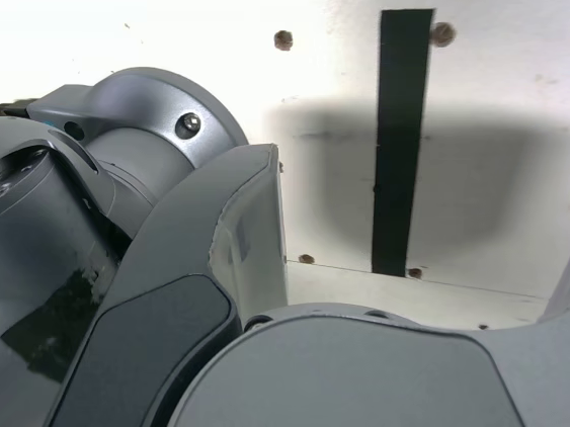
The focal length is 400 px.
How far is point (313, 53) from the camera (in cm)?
17.2
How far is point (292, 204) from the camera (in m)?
0.227
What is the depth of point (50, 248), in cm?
12.8
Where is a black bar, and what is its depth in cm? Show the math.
Pixel: (400, 133)
Opposite edges: (375, 139), (419, 143)
Span in the image = sqrt((419 - 375)^2 + (143 - 139)^2) = 44 px
Real span: about 2.0 cm
Distance from the camera = focal length * real span / span in the image = 400 * 2.0 / 44 = 18.2 cm
